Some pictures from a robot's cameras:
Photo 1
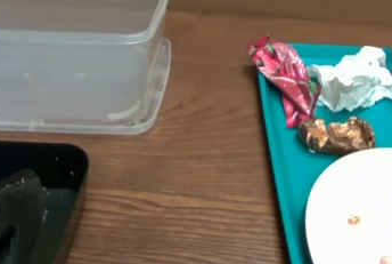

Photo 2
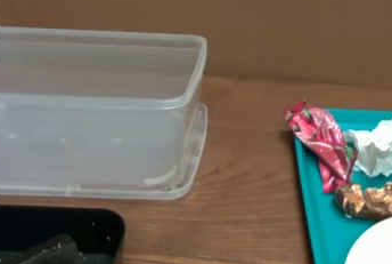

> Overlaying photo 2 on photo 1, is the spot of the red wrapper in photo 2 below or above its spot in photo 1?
Below.
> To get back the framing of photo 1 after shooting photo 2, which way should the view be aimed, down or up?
Down.
